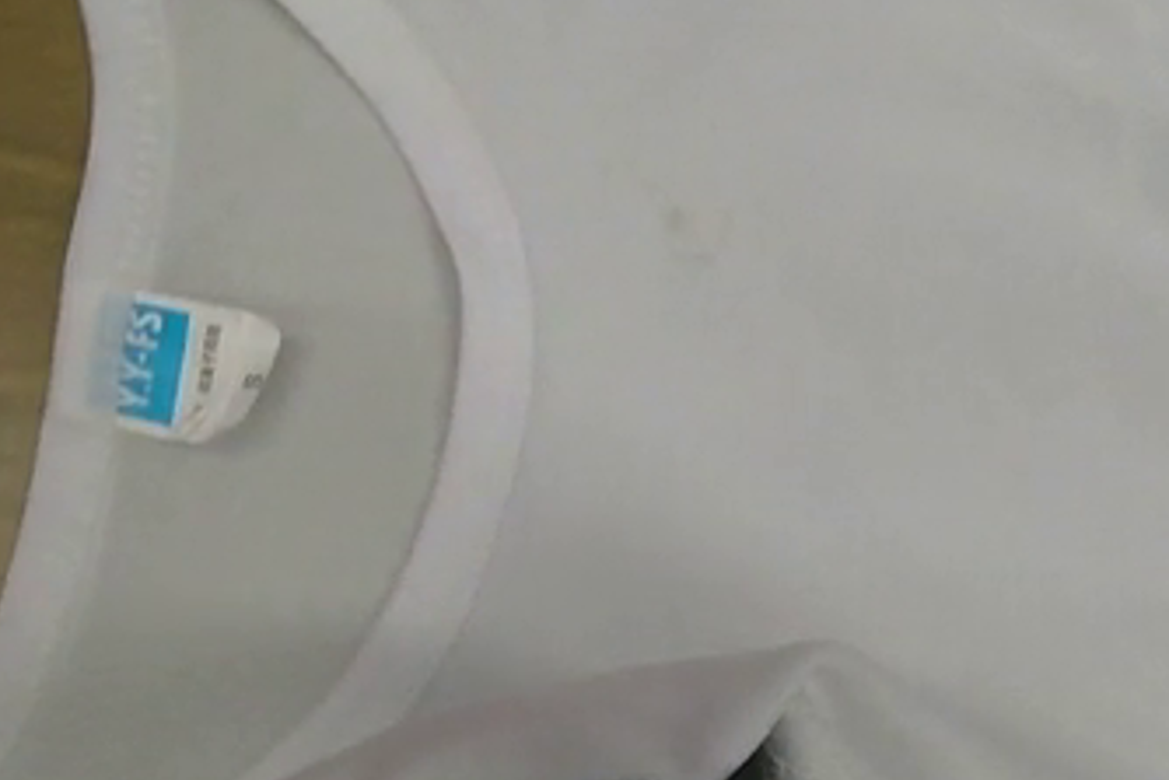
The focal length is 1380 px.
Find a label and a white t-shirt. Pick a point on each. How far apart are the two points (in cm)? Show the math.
Label: at (183, 362), depth ≈ 24.7 cm
White t-shirt: at (1118, 299), depth ≈ 29.1 cm
Difference in the image plane ≈ 18.2 cm
Depth difference = 29.1 - 24.7 = 4.4 cm
Straight-line distance = √(difference in the image plane² + depth difference²) = √(18.2² + 4.4²) = 18.7 cm
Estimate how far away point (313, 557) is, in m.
0.255
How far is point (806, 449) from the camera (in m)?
0.276
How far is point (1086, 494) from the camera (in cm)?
28.9
